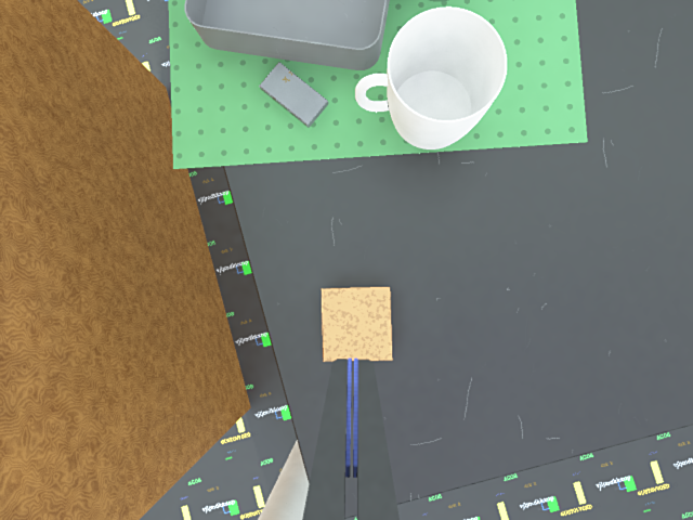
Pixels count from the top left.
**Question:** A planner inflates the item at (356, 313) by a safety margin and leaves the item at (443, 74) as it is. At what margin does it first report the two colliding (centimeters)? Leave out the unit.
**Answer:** 14

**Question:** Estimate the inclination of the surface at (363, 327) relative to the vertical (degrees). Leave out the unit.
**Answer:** 90

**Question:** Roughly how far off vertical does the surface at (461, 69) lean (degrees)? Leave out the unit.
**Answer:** 8

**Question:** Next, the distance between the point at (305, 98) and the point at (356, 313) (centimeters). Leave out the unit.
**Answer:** 23

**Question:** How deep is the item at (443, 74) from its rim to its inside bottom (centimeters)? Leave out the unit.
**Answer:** 10

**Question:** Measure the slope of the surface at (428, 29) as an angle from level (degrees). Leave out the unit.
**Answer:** 89

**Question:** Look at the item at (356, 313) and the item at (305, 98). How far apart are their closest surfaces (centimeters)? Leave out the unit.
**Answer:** 17

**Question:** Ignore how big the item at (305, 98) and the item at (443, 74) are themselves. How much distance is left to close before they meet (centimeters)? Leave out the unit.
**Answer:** 4

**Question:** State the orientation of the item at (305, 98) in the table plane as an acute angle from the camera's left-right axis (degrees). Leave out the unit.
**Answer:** 40

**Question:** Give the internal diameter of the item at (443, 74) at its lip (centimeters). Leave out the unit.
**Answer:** 10

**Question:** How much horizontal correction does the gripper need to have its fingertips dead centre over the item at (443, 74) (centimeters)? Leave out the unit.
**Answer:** 22

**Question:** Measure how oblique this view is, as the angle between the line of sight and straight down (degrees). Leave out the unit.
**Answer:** 4

